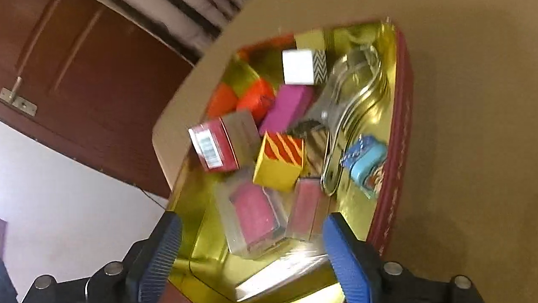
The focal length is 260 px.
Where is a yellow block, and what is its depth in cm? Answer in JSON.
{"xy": [279, 164], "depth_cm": 18.7}
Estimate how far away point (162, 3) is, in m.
0.658
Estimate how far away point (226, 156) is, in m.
0.218
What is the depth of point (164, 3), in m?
0.661
